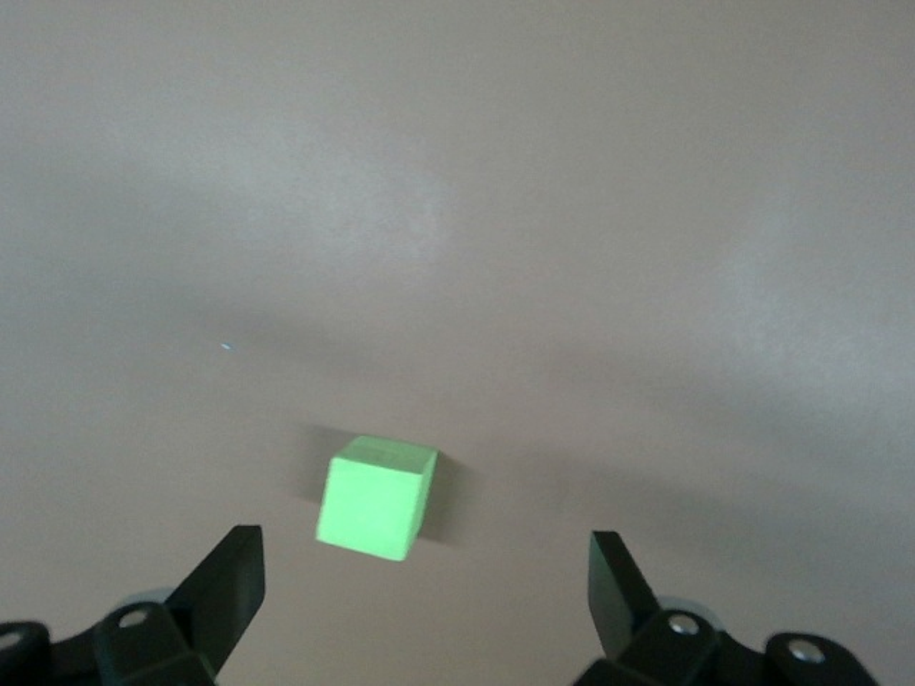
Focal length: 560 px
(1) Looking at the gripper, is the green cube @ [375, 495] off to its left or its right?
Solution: The green cube @ [375, 495]? left.
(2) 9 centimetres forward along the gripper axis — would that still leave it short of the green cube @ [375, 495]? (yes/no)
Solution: Yes.
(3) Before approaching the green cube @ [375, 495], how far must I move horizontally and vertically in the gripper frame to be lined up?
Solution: It's 4.5 centimetres to the left and 4.8 centimetres down in the gripper's frame.
